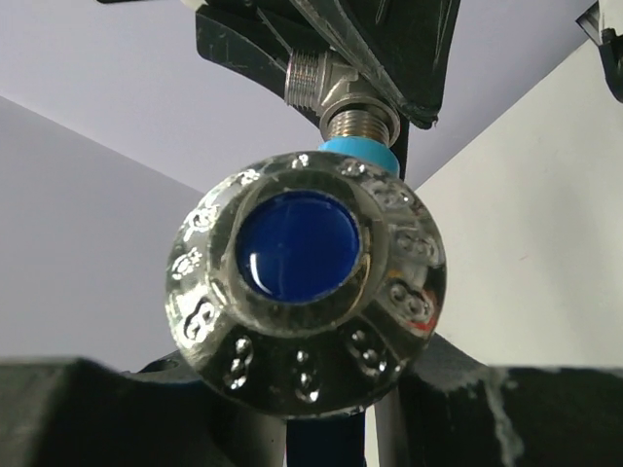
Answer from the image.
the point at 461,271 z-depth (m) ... 0.647
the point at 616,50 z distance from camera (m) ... 0.375
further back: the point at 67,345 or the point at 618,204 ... point at 67,345
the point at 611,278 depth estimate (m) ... 0.434
